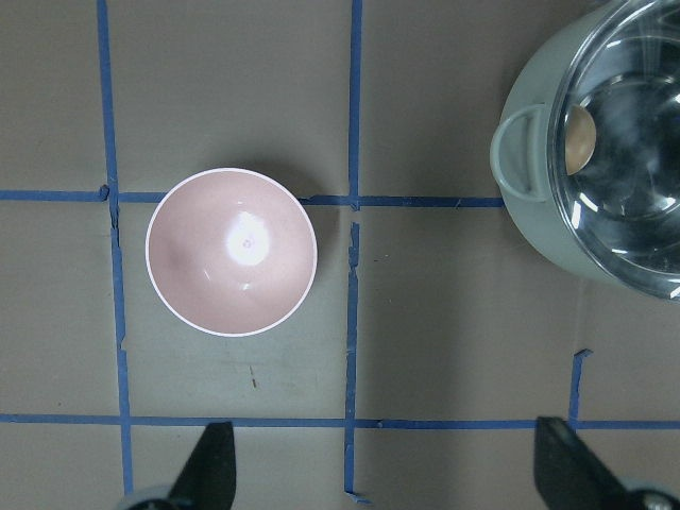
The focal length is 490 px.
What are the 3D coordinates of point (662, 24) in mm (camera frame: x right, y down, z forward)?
(256, -185, 393)

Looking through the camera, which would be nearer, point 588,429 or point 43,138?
point 43,138

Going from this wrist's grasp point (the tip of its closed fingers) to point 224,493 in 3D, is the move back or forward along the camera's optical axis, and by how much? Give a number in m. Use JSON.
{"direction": "back", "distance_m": 0.026}

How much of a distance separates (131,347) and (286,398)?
0.170m

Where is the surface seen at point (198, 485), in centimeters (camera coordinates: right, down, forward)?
(-3.4, 5.3, 11.3)

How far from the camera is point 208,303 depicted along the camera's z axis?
468mm

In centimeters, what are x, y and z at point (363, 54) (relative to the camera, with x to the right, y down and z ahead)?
(1.8, -18.9, 46.5)

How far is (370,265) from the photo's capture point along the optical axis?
49.8 centimetres

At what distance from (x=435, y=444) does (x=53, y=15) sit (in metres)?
0.572

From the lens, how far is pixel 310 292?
0.503 m

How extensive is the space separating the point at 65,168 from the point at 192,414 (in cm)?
28.2

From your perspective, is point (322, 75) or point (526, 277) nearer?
point (322, 75)

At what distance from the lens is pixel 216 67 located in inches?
18.35

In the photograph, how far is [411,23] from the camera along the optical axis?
461mm

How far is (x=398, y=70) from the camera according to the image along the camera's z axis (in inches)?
18.42

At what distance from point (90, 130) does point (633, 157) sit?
1.682 ft

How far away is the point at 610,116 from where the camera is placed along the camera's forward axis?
1.461 ft

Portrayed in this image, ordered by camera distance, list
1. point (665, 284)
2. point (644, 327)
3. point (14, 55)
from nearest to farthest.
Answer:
point (665, 284), point (14, 55), point (644, 327)

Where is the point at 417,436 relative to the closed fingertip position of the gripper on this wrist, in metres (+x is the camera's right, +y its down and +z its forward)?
(0.066, 0.138, 0.368)

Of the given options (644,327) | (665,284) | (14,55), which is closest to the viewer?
(665,284)

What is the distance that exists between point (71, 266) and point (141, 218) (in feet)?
0.290

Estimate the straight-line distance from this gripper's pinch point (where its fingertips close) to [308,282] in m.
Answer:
0.281

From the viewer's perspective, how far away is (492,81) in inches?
18.51

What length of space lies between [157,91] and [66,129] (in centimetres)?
9.7

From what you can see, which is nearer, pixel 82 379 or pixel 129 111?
pixel 129 111

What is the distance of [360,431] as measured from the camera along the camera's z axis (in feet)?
1.731

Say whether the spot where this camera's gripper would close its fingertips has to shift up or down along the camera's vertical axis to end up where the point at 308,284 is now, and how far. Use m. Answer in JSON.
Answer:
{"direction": "up", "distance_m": 0.032}
